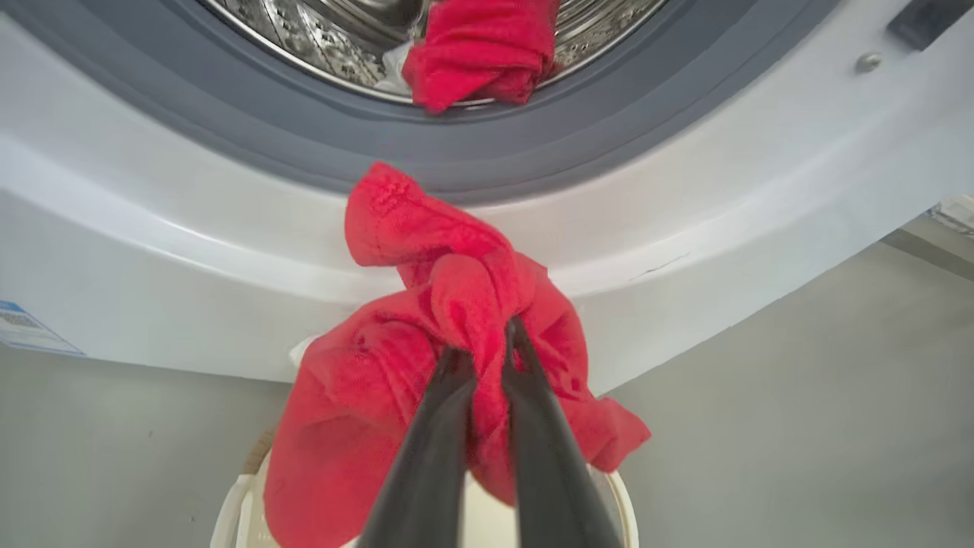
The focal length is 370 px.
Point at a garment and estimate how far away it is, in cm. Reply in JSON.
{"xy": [485, 54], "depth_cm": 19.6}
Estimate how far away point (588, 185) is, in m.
0.199
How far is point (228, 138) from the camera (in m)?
0.180
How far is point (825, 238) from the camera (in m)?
0.201
